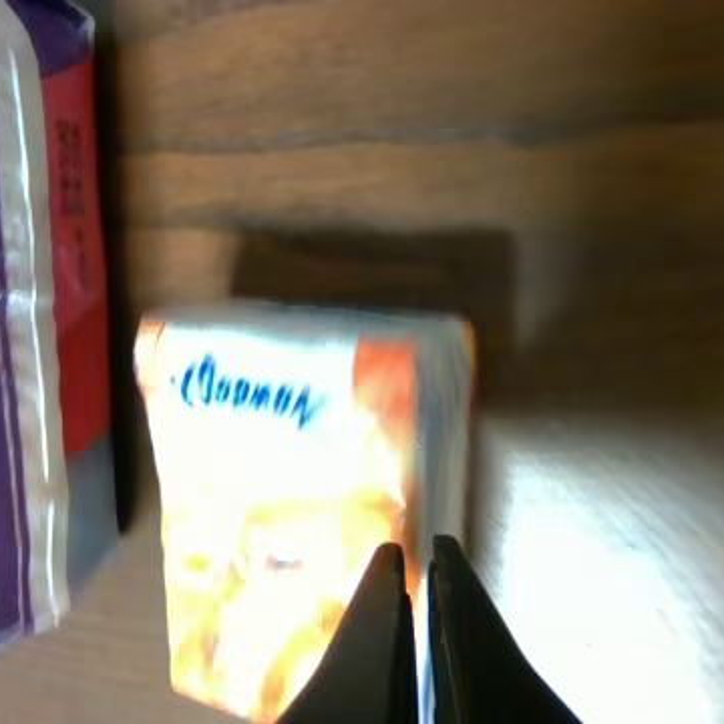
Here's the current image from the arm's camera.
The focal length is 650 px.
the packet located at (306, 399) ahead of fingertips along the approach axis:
1.5 centimeters
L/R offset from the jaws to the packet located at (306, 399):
1.4 centimeters left
